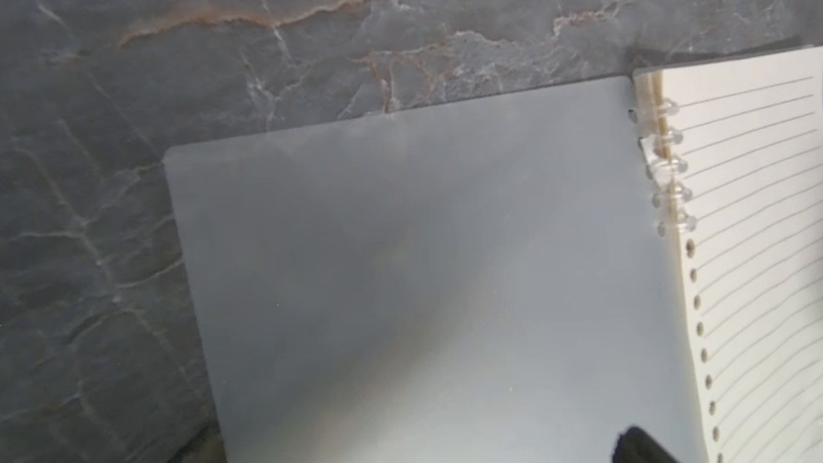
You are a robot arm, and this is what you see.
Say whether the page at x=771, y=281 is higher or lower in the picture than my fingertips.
higher

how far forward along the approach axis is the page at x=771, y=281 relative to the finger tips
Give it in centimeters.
10 centimeters

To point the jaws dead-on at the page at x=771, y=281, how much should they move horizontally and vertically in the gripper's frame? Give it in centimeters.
right: 15 centimeters and down: 4 centimeters

